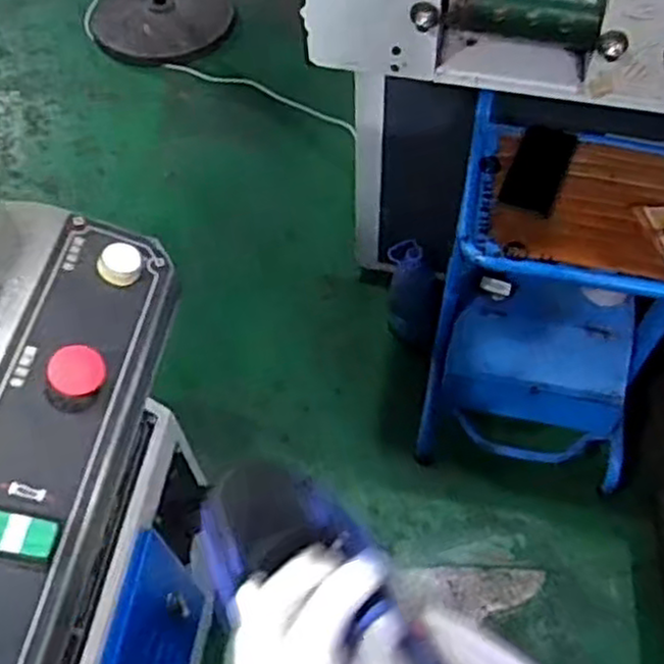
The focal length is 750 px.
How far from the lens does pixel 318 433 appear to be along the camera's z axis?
1.475m

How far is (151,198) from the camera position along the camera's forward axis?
1799 millimetres

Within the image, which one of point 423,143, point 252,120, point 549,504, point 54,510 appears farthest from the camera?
point 252,120

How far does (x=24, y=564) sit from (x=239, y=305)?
3.394 ft

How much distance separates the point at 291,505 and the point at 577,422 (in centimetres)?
101.9

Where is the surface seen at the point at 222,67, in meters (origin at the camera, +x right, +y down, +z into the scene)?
(-0.297, -0.718, 2.011)

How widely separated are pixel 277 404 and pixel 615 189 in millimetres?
760

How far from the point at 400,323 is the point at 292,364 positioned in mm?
243

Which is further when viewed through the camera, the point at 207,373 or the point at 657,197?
the point at 207,373

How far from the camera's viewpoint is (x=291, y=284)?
68.62 inches

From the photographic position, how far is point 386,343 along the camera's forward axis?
63.45 inches

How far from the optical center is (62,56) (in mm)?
2088

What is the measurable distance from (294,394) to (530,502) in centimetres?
50.0

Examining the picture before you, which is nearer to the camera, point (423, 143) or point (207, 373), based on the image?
point (423, 143)

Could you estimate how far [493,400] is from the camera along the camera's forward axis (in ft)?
4.565

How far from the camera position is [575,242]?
994 millimetres

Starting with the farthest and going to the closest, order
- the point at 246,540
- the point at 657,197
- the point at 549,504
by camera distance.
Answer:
the point at 549,504 → the point at 657,197 → the point at 246,540

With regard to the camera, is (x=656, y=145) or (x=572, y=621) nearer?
(x=656, y=145)

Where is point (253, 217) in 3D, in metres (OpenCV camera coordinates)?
(-0.185, -0.270, 1.768)

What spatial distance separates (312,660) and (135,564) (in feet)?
1.778

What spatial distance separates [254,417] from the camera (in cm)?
147.3

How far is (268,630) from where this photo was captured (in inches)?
14.26

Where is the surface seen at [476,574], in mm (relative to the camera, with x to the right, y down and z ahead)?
(261, 434, 1364)
